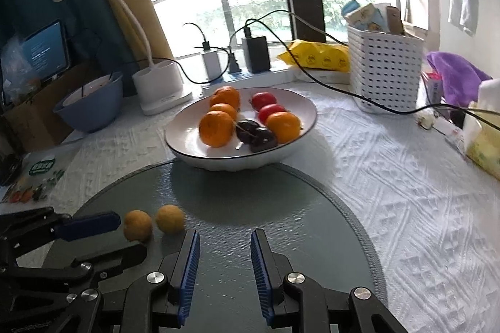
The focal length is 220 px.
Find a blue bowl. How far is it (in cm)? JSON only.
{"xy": [97, 110], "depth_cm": 35.6}
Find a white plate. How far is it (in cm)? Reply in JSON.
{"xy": [182, 136], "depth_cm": 26.8}
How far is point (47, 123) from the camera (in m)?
0.357
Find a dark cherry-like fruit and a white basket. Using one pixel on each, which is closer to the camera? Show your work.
Dark cherry-like fruit: pixel (246, 127), depth ~ 22.3 cm
White basket: pixel (385, 62), depth ~ 19.6 cm
Depths: 19.6 < 22.3
Closer to the camera: white basket
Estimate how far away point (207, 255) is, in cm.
16.0
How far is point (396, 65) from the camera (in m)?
0.192
